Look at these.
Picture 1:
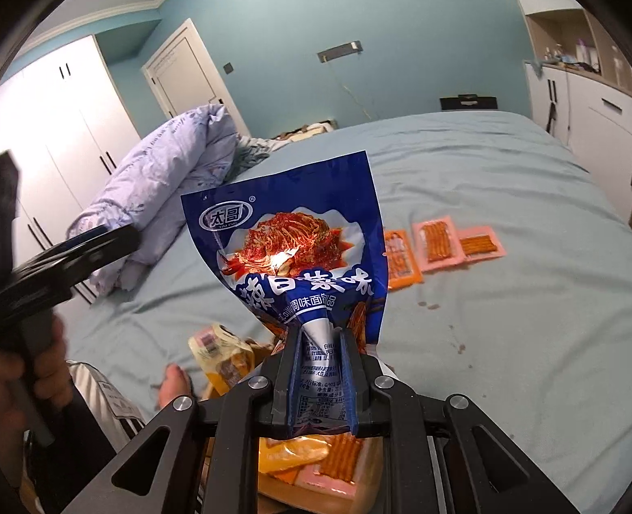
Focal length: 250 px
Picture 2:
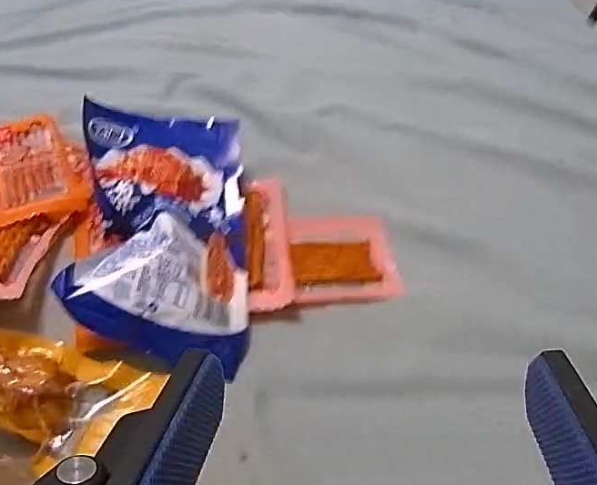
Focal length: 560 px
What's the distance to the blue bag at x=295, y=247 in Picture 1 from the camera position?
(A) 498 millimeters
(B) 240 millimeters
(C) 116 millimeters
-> (C)
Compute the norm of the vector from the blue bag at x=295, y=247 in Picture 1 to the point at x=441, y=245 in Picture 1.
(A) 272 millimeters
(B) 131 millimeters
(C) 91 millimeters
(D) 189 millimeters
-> (A)
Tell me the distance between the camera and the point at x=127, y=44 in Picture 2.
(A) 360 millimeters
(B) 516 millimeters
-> (B)
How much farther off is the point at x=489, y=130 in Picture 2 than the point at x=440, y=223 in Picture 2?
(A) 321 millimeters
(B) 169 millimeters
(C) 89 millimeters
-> (C)
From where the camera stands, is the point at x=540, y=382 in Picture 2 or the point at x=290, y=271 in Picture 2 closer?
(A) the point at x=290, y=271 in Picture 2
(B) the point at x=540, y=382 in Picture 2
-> (B)
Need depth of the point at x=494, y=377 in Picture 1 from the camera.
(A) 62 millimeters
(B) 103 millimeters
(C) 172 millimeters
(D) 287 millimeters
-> (C)
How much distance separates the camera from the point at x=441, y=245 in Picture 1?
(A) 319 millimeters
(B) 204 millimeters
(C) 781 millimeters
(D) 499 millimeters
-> (A)
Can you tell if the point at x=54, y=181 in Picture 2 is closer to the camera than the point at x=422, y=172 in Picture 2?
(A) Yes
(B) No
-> (A)
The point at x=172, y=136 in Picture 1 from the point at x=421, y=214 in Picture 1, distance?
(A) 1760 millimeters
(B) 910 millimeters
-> (B)
